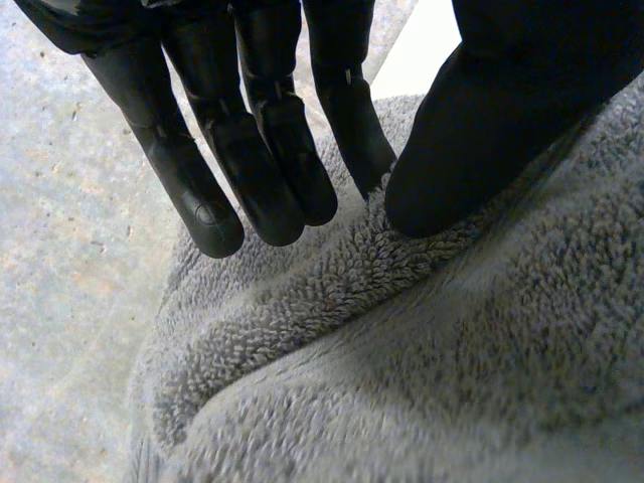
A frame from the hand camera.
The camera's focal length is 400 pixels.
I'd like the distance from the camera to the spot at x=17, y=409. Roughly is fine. 37 cm or so.
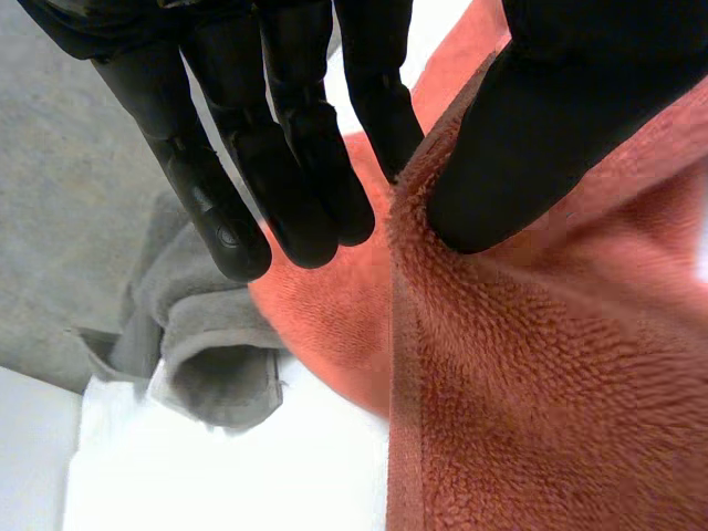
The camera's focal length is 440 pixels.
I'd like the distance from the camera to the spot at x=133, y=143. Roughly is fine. 59 cm or so.
